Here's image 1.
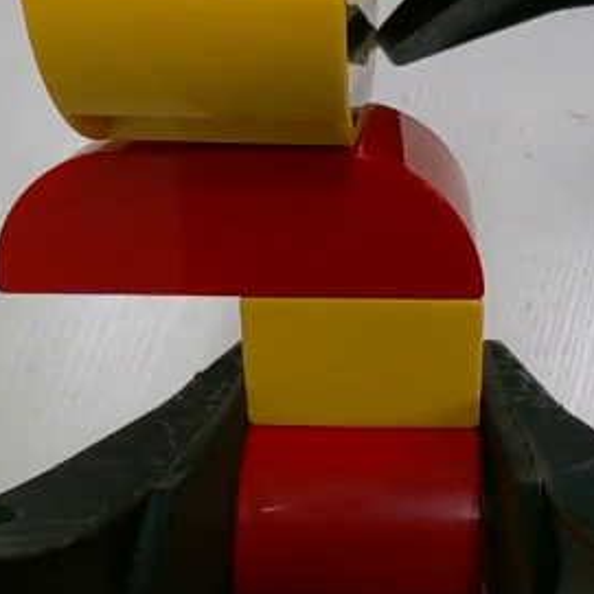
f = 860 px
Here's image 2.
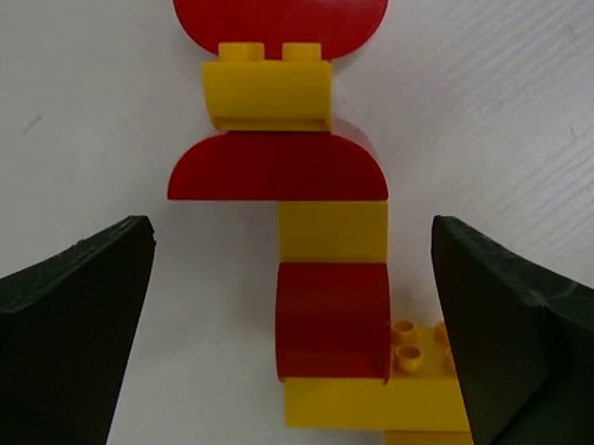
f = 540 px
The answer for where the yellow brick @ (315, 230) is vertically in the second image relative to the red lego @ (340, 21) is down.
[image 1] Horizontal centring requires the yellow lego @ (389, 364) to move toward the left.
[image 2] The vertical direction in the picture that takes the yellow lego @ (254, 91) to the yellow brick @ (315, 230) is down.
